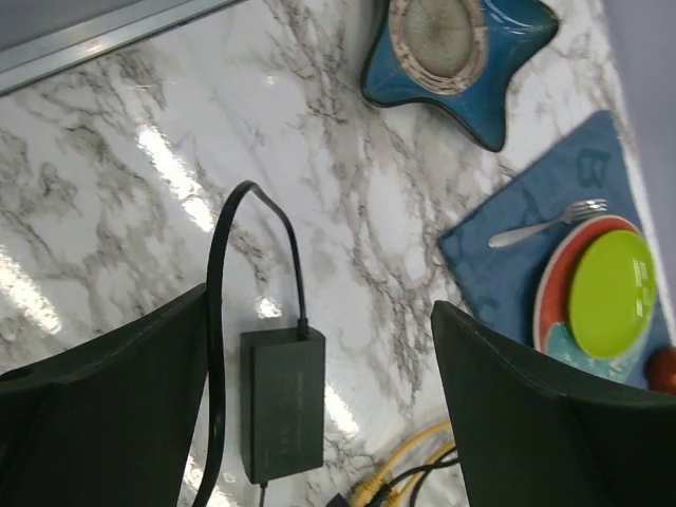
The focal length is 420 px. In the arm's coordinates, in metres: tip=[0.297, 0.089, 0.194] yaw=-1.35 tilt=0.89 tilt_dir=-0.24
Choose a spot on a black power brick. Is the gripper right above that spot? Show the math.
Black power brick: at (282, 361)
Going straight down, the gripper lands at: (216, 263)
Error right in the image: about 0.037 m
Error up in the image: about -0.070 m
Image right, in the arm's axes = (cos(yaw), sin(yaw)) = (cos(-1.35), sin(-1.35)) = (0.219, -0.976)
Image up, in the arm's axes = (-sin(yaw), cos(yaw)) = (0.976, 0.219)
Move = error right * image right + error up * image up = 0.037 * (0.219, -0.976) + (-0.070) * (0.976, 0.219) = (-0.060, -0.051) m
Target = tip + move = (0.297, 0.089) + (-0.060, -0.051) = (0.237, 0.038) m
Length of the move = sqrt((-0.060)^2 + (-0.051)^2) = 0.079 m
Lined up (within 0.02 m)? 0.079 >= 0.02, so no
